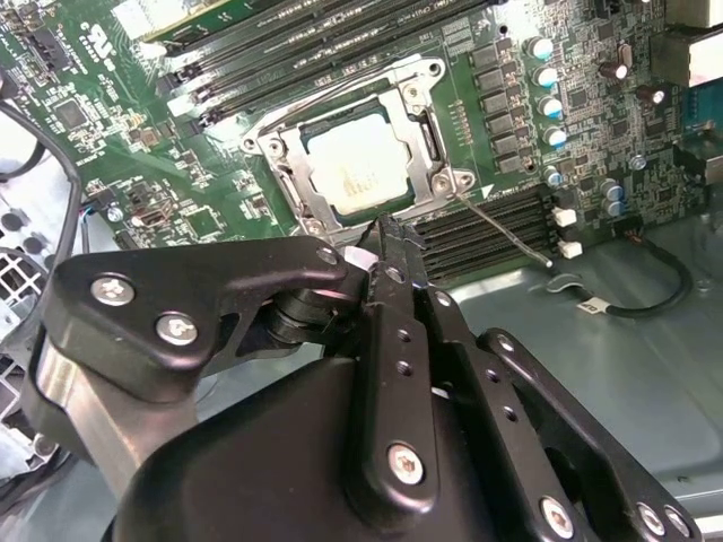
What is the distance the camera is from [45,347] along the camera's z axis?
0.228ft

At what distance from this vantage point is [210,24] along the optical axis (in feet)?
0.577

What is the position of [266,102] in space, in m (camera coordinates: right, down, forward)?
(-0.043, -0.077, 0.207)

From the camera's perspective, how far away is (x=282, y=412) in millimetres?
69

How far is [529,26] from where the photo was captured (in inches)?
7.45

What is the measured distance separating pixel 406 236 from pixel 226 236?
0.430 feet

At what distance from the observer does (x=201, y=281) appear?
0.082m

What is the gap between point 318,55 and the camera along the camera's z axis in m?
0.195

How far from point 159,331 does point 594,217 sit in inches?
9.15

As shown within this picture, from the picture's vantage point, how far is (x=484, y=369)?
0.093 m

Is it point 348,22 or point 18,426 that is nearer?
point 348,22

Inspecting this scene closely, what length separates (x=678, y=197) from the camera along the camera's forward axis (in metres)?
0.230

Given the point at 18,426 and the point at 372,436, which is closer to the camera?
the point at 372,436

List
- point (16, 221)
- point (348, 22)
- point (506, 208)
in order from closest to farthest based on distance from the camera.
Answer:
point (348, 22) → point (506, 208) → point (16, 221)

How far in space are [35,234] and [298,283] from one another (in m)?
0.245

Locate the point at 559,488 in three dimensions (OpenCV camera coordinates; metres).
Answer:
(0.032, 0.035, 0.070)

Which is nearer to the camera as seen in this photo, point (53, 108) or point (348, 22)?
point (348, 22)

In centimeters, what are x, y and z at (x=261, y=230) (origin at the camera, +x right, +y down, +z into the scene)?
(-5.4, -2.1, 24.6)

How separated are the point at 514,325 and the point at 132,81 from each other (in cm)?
21.9

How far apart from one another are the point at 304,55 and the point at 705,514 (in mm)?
217

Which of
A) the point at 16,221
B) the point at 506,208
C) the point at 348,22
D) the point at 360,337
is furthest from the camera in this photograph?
the point at 16,221

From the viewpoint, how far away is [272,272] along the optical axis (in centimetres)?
9.5
